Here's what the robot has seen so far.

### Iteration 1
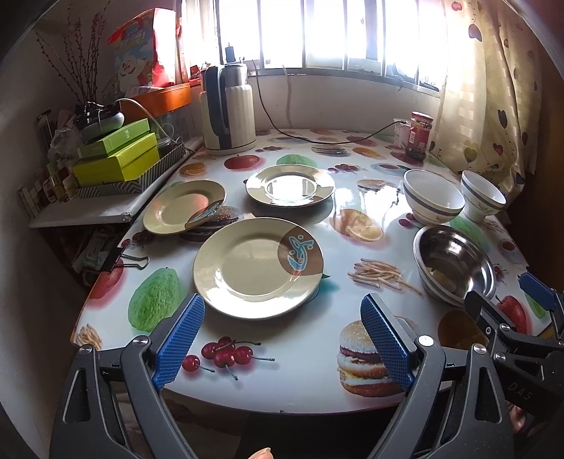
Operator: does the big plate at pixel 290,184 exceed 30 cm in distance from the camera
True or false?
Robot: true
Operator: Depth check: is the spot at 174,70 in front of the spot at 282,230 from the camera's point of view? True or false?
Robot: false

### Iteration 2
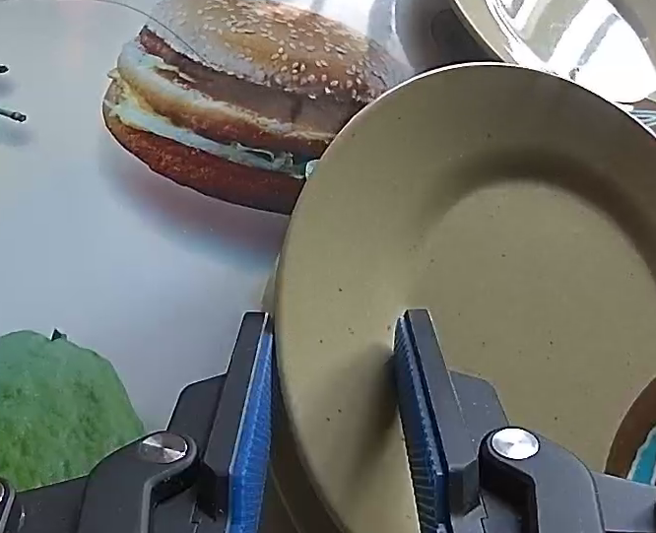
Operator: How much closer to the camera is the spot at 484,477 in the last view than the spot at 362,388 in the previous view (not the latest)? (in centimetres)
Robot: 6.5 cm
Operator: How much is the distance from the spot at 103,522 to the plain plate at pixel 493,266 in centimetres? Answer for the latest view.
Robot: around 11.1 cm

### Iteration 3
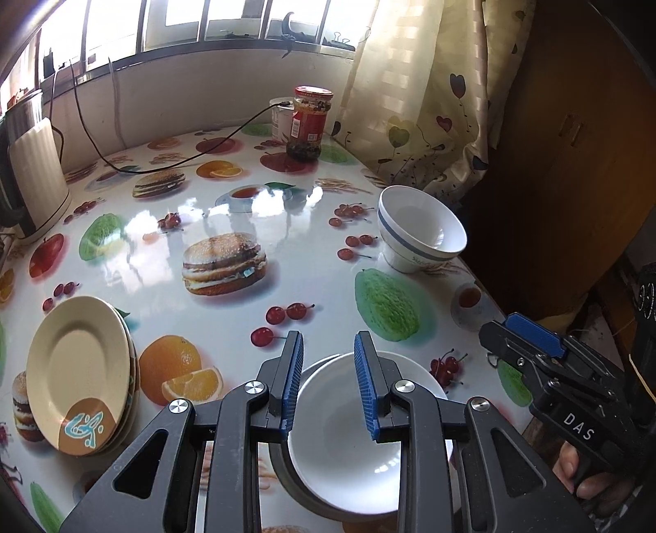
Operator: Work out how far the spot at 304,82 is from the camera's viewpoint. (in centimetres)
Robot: around 49.3 cm

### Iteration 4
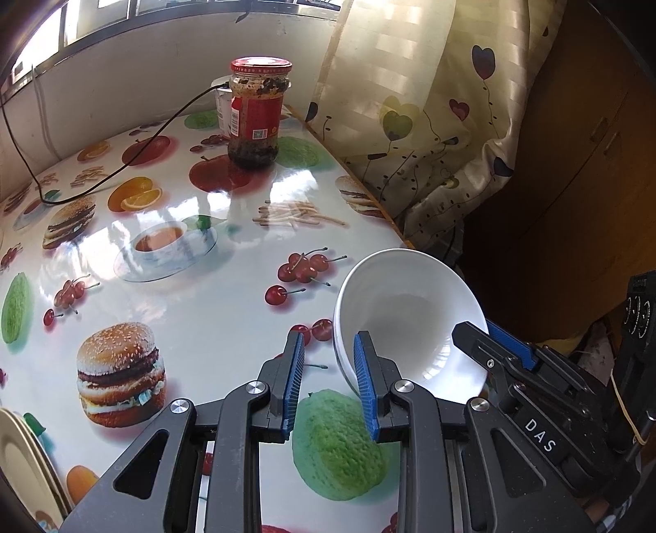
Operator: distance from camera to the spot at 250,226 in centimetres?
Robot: around 23.7 cm
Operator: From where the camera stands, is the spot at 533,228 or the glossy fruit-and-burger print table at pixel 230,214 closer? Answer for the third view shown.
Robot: the glossy fruit-and-burger print table at pixel 230,214
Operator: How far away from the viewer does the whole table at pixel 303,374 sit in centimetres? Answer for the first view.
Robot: around 16.0 cm

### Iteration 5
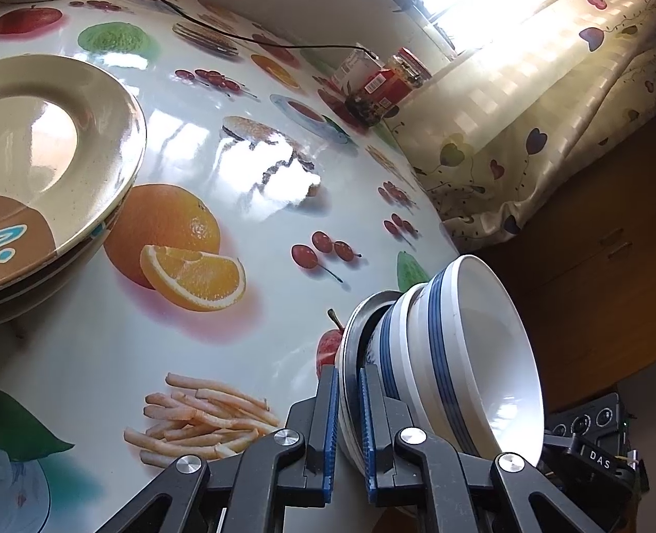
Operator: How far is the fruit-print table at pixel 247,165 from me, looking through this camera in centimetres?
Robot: around 21.2 cm
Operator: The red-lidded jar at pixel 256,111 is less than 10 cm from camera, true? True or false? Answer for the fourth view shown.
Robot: false
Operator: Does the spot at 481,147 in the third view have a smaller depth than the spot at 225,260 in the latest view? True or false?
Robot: false

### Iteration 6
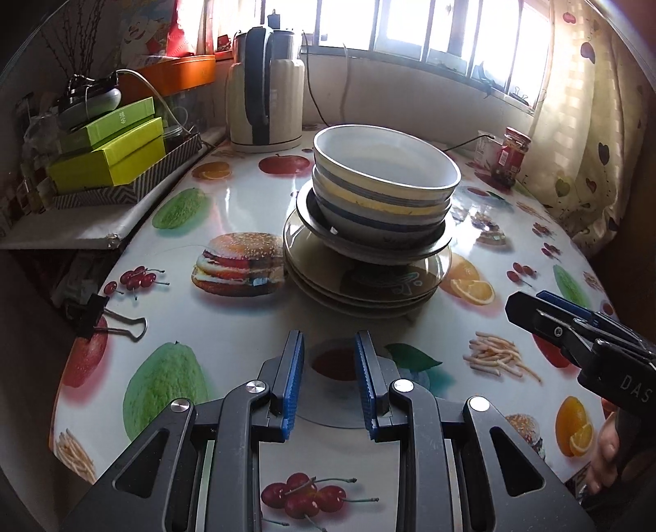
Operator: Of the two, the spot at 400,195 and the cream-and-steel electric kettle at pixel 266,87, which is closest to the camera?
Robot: the spot at 400,195
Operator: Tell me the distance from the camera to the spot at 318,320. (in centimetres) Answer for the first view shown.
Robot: around 19.9 cm
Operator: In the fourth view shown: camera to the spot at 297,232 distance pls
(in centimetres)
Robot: around 24.5 cm
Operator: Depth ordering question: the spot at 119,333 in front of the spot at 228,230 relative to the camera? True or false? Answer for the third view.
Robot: true
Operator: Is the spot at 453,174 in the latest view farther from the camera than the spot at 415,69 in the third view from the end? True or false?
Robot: false
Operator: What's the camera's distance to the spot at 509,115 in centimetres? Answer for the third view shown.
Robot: around 59.9 cm
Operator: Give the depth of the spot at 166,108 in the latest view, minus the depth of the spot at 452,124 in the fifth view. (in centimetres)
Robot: -20.7 cm
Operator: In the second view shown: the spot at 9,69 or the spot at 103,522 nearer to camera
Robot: the spot at 103,522
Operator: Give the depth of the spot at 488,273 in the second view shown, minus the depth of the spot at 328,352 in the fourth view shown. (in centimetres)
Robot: -4.2 cm
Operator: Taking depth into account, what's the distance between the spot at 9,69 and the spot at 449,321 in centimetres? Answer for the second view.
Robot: around 14.4 cm
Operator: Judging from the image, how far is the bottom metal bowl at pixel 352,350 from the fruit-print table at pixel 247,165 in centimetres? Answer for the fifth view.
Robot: around 15.2 cm
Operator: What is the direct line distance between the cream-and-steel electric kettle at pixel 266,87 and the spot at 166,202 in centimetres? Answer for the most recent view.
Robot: around 22.4 cm
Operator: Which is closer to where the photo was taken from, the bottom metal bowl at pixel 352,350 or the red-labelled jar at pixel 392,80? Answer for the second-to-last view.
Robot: the bottom metal bowl
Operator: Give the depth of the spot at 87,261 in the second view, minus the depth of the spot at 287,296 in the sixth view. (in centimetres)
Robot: -6.0 cm
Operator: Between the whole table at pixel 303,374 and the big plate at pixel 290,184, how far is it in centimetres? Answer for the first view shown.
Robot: around 29.9 cm
